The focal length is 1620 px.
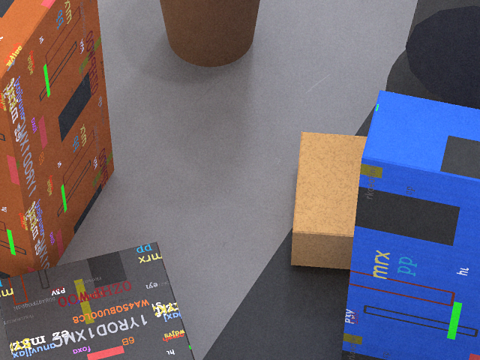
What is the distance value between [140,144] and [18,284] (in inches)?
5.13

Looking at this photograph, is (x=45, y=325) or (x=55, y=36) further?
(x=45, y=325)

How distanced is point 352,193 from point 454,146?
0.163 meters

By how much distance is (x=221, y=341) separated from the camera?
0.845 m

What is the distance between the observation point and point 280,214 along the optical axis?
0.893 metres

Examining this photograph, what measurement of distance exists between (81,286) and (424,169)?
0.217 m

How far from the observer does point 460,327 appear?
78.6cm

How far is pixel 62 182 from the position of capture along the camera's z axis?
839 millimetres

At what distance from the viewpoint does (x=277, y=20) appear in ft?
3.213

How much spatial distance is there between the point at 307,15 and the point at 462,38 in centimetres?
19.0

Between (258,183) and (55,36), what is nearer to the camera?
(55,36)

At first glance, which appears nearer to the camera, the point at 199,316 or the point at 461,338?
the point at 461,338

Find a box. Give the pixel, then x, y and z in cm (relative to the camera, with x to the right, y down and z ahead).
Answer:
(326, 199), at (4.6, 1.1, 86.0)

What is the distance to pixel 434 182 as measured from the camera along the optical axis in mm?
702

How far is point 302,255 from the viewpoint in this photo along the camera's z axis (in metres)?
0.864

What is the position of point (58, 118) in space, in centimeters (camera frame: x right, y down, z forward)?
(-9.0, -3.0, 80.3)

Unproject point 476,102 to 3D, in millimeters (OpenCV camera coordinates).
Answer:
(123, -40, 843)

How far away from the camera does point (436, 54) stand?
2.697 ft
